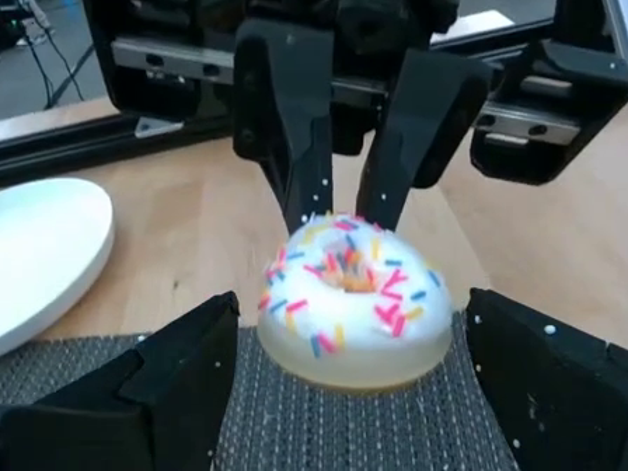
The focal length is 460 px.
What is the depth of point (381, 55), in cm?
15.7
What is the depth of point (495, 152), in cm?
19.1
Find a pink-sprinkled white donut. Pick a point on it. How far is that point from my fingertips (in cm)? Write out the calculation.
Where the fingertips would meet: pixel (348, 303), depth ≈ 11.0 cm
Pink-sprinkled white donut: pixel (353, 330), depth ≈ 8.8 cm
Forward = object depth − fingertip depth = 8.8 − 11.0 = -2.2 cm
Right of the fingertips ≈ -0.1 cm
Down from the fingertips ≈ 0.2 cm
Straight-line distance = √(forward² + right² + down²) = √((-2.2)² + (-0.1)² + 0.2²) = 2.2 cm
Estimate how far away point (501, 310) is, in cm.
9.0
